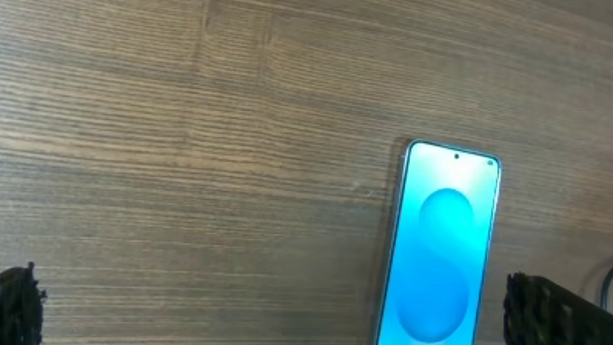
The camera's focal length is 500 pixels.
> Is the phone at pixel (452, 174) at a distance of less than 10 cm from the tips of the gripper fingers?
nope
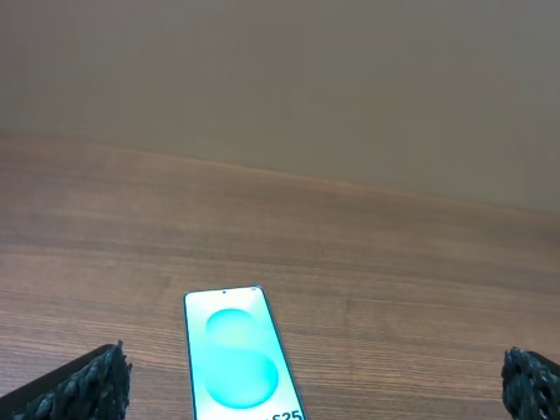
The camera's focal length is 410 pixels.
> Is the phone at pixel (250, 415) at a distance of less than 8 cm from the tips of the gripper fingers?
nope
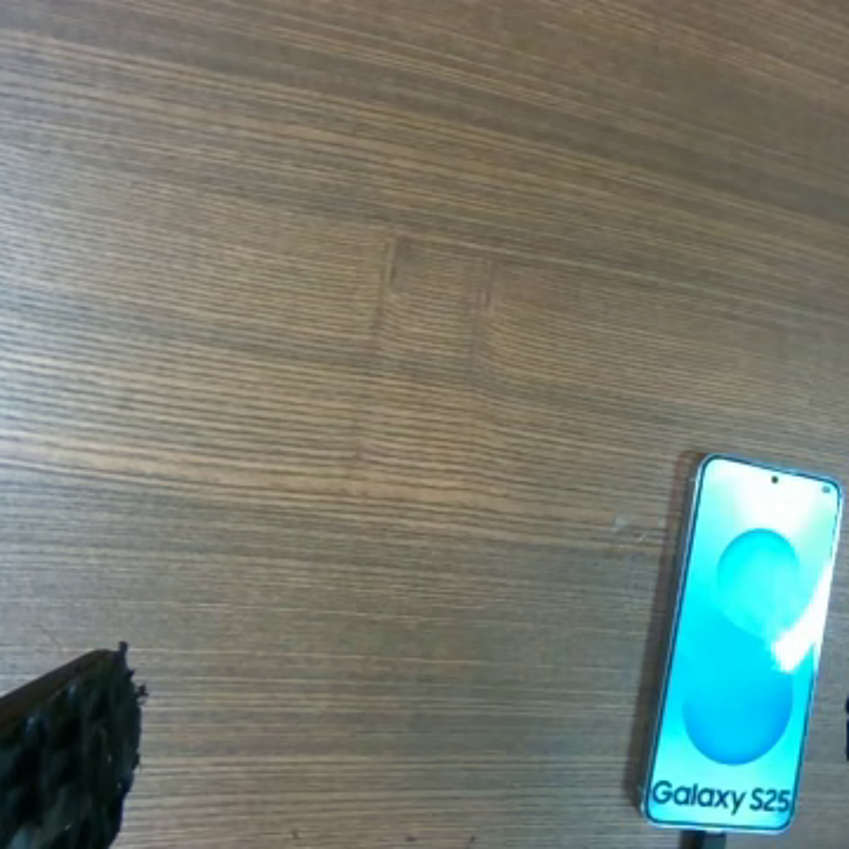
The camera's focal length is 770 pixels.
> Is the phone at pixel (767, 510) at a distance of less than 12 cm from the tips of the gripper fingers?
nope
